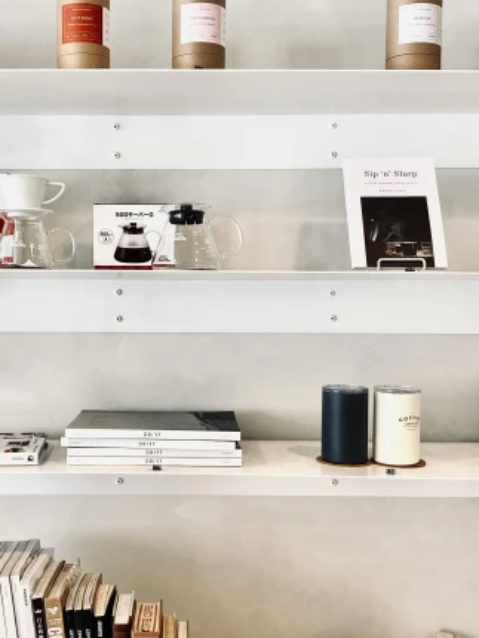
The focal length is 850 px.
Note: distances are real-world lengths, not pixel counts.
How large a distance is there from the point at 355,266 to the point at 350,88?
0.96 feet

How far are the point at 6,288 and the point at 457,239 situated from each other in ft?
2.77

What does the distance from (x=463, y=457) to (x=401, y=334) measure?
0.25 meters

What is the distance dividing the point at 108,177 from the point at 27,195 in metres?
0.23

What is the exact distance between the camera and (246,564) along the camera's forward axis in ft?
5.34

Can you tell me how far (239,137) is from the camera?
1.58 meters

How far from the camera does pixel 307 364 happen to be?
162 cm

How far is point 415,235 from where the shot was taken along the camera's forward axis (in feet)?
4.81

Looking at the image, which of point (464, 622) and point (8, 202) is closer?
point (8, 202)

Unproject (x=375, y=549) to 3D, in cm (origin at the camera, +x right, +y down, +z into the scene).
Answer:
(26, 44, 164)

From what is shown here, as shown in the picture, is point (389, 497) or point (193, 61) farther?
point (389, 497)

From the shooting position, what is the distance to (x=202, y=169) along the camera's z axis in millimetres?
1580

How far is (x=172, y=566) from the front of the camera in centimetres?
162

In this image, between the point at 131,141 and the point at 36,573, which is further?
the point at 131,141

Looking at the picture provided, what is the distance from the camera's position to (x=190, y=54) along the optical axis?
1357 millimetres

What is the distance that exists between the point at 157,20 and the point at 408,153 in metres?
0.53

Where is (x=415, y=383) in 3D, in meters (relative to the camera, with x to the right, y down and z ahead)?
(0.33, 0.12, 1.63)

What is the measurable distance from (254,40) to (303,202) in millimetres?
313

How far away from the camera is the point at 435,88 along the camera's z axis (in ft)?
4.66

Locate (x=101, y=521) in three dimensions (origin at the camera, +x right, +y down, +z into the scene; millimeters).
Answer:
(-265, 389, 1611)

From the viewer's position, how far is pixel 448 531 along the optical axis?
165cm
